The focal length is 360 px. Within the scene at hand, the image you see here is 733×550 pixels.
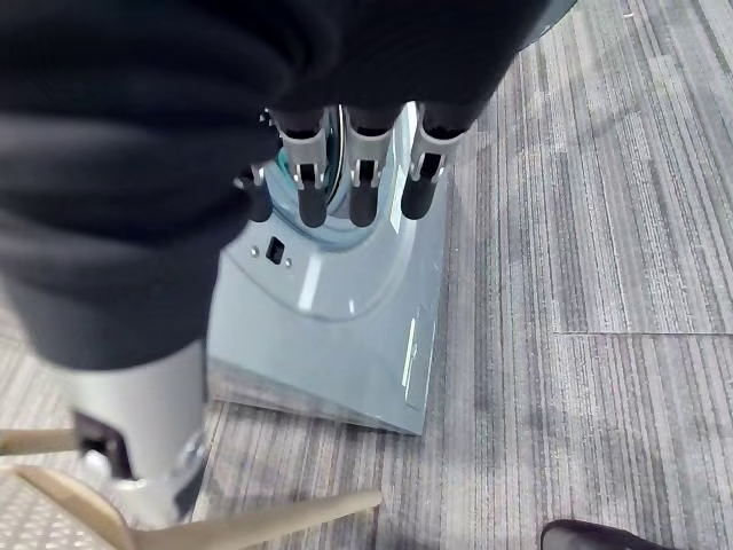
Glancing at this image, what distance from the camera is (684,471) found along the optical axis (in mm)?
439

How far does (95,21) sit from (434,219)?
64.0cm

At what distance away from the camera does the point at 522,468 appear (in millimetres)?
514

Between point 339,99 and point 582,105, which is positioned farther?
point 582,105

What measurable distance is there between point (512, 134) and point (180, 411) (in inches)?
32.77

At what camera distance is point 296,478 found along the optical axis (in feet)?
2.211

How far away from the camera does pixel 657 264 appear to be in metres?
0.525

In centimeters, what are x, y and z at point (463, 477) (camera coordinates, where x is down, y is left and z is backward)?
(27.4, -15.8, -54.3)

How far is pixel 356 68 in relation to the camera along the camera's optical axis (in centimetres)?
6.6

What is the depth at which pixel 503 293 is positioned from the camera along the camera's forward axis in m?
0.613

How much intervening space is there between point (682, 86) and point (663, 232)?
28.7 centimetres

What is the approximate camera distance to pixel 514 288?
1.993ft

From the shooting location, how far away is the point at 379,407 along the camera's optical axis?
432 millimetres

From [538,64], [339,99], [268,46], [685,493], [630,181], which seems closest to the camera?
[268,46]

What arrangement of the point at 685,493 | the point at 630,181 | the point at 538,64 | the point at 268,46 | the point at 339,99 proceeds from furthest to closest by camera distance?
the point at 538,64 > the point at 630,181 > the point at 685,493 > the point at 339,99 > the point at 268,46

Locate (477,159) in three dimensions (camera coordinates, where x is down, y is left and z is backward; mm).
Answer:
(-285, -250, -758)

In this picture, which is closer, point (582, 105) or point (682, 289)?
point (682, 289)

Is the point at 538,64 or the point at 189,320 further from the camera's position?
the point at 538,64

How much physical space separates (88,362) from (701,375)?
63.8 centimetres

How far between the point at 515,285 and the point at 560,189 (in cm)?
19.7

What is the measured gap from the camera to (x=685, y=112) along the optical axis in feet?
1.916

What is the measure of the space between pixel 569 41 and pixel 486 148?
29.4 centimetres

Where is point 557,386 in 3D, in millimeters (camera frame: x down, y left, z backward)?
(134, -291, -529)
